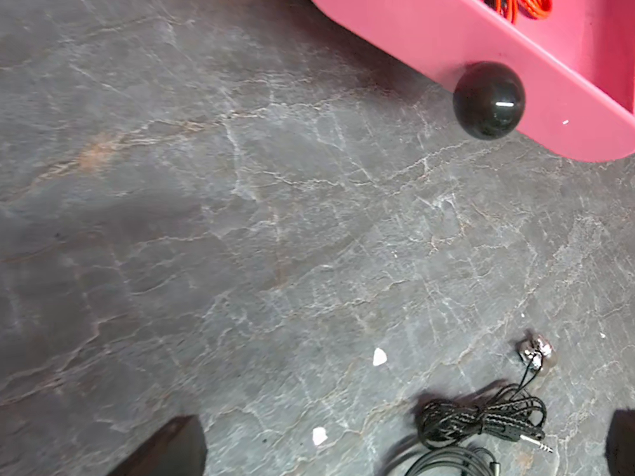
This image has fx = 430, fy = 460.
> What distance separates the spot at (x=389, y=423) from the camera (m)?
Maybe 0.237 m.
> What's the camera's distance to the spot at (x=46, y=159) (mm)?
It's roughly 213 mm from the lens.
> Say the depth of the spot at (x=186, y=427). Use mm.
Maybe 101 mm.
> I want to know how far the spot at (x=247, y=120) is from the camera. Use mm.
Approximately 257 mm.
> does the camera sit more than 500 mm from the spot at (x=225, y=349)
No.
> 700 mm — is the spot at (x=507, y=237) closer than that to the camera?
Yes.
